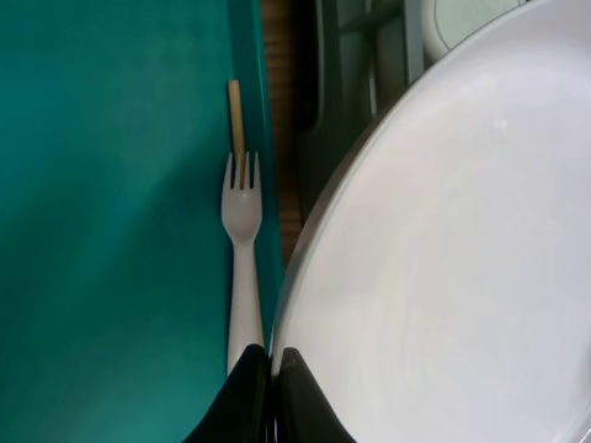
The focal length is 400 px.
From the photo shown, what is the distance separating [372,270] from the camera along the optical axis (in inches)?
4.33

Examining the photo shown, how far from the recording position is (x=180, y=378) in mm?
251

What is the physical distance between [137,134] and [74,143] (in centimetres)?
3.4

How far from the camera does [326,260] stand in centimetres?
10.2

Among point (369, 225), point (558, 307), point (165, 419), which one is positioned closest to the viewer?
point (369, 225)

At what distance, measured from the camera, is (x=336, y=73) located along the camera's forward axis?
22.7 cm

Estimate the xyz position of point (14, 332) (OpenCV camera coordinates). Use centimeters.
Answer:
(-15.2, 6.0, 20.6)

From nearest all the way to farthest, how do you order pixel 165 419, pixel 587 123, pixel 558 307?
pixel 587 123 → pixel 558 307 → pixel 165 419

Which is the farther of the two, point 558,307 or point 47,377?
point 47,377

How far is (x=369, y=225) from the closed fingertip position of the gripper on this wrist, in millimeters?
43

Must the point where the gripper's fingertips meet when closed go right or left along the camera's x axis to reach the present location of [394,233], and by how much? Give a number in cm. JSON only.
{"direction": "right", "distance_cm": 3.3}

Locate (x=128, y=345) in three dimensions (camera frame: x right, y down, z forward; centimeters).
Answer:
(-10.0, 7.4, 23.4)

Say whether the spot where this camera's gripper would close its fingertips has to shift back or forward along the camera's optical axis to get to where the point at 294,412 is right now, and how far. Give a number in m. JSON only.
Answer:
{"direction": "back", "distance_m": 0.032}

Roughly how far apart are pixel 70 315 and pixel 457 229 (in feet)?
0.676

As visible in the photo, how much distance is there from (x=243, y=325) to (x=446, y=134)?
189 millimetres

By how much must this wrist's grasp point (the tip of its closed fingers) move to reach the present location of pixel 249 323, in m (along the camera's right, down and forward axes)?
(-0.024, 0.032, 0.166)

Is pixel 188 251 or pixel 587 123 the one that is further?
pixel 188 251

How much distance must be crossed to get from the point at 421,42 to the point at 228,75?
0.116m

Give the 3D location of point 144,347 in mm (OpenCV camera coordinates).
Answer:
(-92, 77, 238)

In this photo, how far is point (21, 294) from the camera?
20.6 cm

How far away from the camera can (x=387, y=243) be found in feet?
0.363

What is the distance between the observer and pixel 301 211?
0.281 m

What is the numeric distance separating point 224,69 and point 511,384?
218 mm

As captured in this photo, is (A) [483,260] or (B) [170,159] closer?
(A) [483,260]

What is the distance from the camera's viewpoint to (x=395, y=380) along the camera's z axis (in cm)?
12.2

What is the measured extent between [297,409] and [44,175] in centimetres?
20.3

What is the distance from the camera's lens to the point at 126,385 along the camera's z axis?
23.5 centimetres
